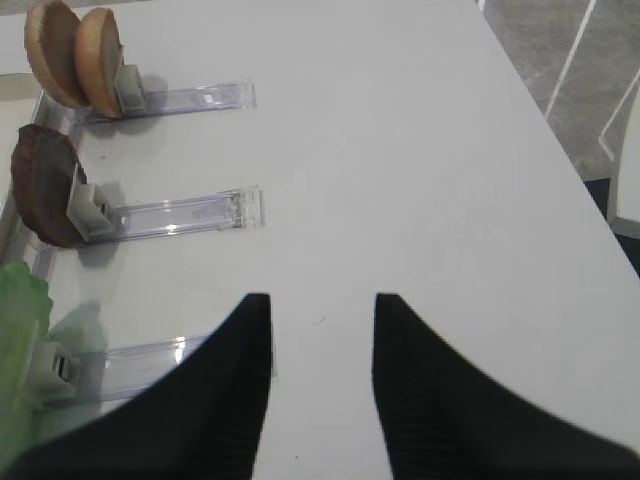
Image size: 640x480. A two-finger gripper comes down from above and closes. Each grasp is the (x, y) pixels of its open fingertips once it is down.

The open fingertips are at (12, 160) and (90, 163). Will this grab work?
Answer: Yes

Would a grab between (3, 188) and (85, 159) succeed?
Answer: Yes

